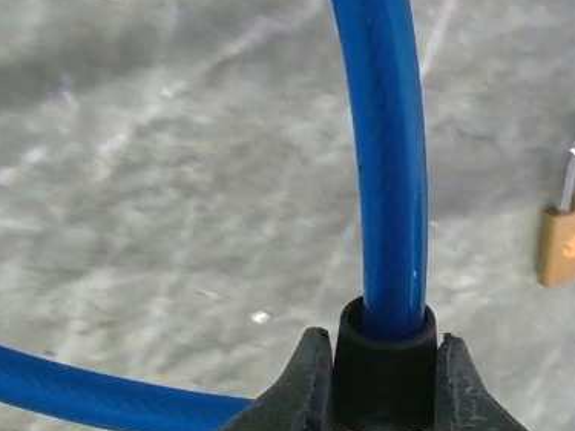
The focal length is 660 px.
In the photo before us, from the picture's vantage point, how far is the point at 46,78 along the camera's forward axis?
22.3 centimetres

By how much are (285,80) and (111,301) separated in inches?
4.18

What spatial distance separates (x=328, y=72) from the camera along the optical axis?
10.37 inches

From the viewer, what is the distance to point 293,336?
318 millimetres

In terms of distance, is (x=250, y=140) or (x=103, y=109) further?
(x=250, y=140)

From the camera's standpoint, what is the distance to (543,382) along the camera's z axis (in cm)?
45.2

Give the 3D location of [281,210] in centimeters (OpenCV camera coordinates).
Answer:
(-0.2, -0.2, 28.2)

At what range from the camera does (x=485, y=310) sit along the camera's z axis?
0.379 m

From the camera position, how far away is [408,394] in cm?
10.1

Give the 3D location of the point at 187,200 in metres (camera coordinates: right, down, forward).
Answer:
(-0.036, -0.005, 0.262)

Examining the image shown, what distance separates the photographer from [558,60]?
31.6 cm

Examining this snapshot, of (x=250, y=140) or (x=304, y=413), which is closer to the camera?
(x=304, y=413)

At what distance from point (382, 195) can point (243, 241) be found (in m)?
0.179

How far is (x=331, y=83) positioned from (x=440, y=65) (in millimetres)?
53

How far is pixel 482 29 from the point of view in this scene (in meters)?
0.287

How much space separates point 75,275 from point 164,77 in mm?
78

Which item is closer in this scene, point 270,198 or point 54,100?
point 54,100
